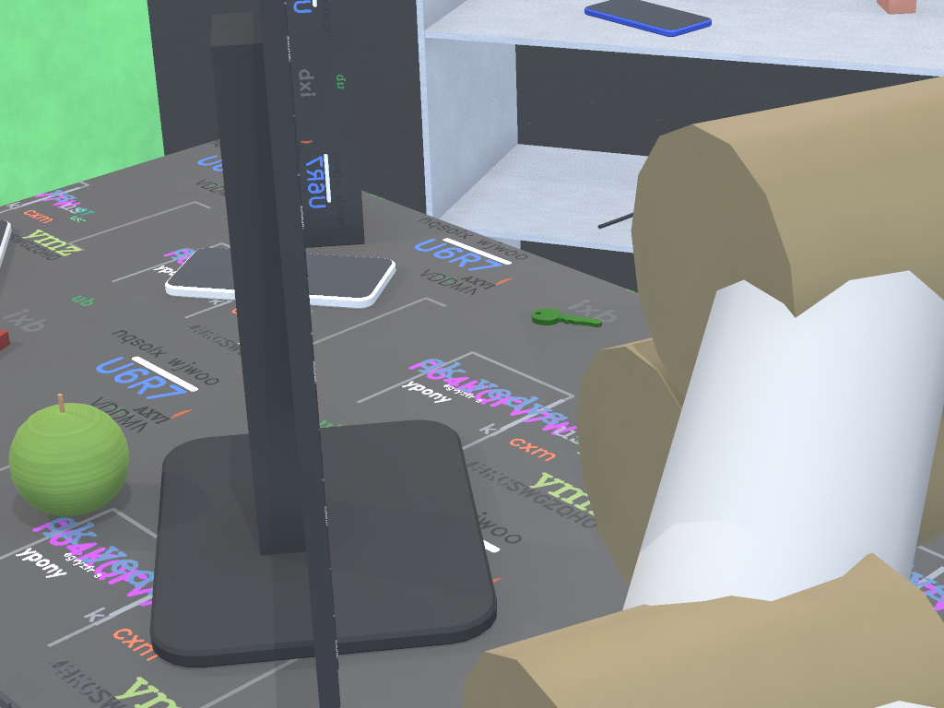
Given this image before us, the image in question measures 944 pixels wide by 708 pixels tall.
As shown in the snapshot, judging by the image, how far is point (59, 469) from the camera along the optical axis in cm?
98.4

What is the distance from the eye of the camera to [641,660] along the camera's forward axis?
509 mm

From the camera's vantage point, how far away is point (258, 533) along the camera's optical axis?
0.951 m

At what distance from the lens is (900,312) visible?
1.975ft

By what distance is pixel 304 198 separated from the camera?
133.9 cm

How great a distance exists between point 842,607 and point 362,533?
0.474 meters

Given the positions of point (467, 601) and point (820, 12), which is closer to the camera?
point (467, 601)

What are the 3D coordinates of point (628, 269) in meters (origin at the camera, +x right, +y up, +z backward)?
(0.241, 0.130, -2.864)

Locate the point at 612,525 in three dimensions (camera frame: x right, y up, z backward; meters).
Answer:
(0.058, -0.070, -0.761)

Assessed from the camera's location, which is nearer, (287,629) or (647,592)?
(647,592)

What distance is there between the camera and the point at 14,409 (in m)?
1.138

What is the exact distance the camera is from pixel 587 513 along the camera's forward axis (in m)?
1.003

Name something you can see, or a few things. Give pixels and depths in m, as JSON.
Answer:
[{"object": "monitor", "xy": [371, 470], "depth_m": 1.034}]

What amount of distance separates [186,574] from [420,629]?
0.434 ft

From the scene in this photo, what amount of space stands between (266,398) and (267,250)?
79mm

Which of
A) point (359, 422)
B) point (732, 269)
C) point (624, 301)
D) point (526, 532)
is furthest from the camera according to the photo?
point (624, 301)

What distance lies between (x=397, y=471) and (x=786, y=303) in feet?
1.514

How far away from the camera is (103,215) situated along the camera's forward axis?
1.431m
